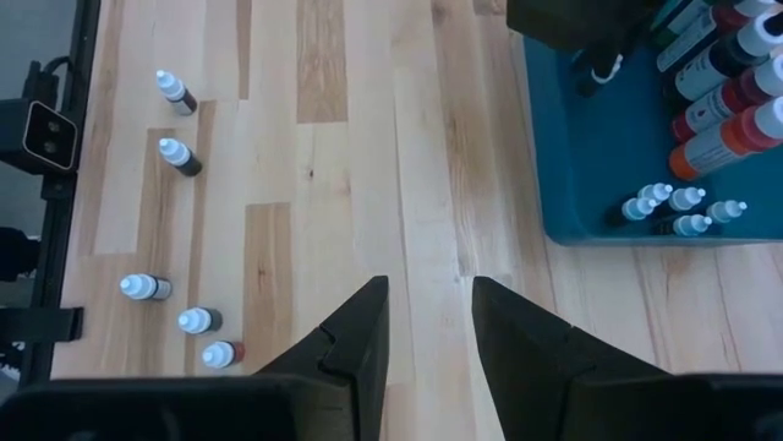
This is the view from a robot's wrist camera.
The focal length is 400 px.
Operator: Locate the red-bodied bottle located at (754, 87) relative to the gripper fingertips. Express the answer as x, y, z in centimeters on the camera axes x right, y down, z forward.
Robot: (26.3, -12.1, 18.8)
